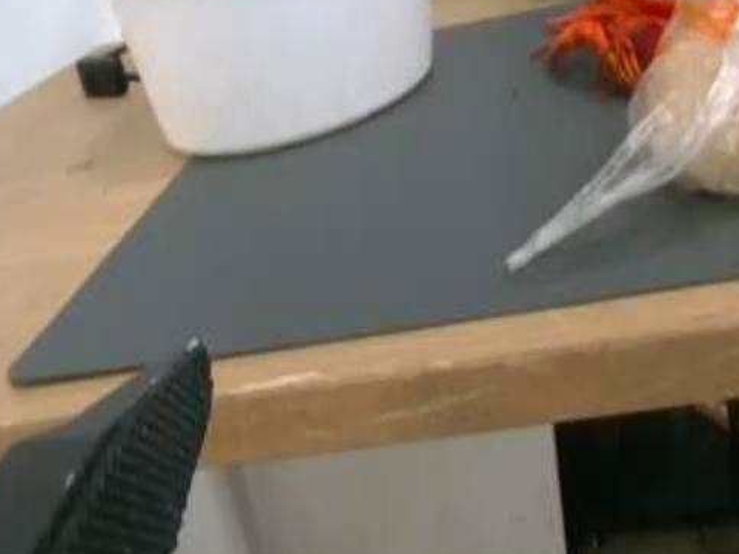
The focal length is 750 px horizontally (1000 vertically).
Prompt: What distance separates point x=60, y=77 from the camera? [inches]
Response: 32.4 inches.

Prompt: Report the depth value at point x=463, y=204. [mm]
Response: 334 millimeters.

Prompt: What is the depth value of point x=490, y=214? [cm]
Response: 31.9 centimeters.

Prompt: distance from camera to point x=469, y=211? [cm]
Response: 32.6 centimeters.

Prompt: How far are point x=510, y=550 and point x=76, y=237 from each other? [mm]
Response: 834 millimeters.

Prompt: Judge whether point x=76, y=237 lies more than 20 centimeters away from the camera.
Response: Yes.

